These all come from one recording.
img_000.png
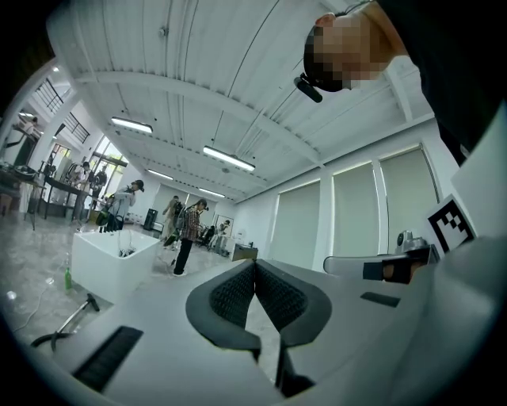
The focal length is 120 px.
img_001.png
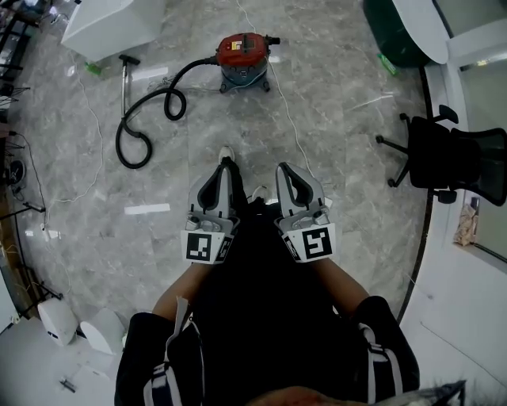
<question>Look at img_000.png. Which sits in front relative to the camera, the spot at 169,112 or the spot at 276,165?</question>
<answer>the spot at 169,112</answer>
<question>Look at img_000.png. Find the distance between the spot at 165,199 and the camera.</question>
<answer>approximately 4.80 m</answer>
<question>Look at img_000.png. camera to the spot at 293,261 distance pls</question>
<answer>approximately 2.41 m</answer>
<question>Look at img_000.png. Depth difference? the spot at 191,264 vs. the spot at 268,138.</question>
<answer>approximately 0.58 m</answer>
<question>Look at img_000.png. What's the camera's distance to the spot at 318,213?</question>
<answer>approximately 2.28 m</answer>
